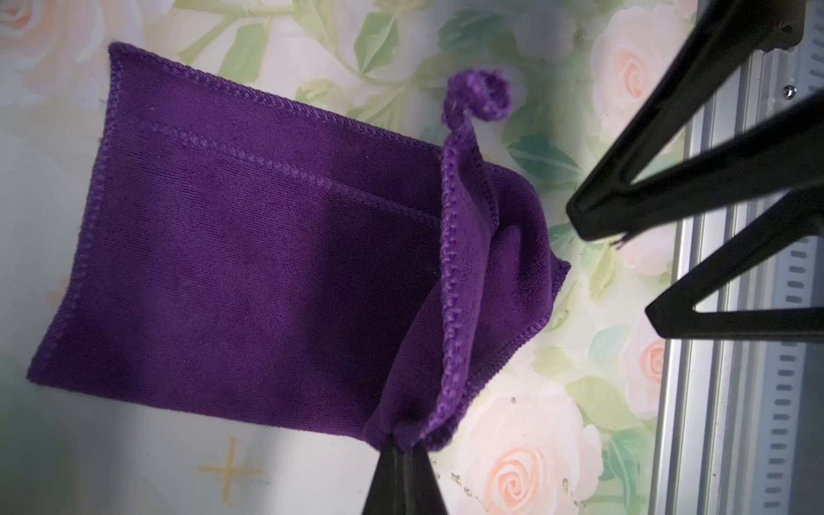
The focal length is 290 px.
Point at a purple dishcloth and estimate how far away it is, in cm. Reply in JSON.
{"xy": [249, 267], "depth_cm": 14.7}
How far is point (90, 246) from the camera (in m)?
0.137
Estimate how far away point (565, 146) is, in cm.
18.7
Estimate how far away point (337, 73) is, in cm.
15.8
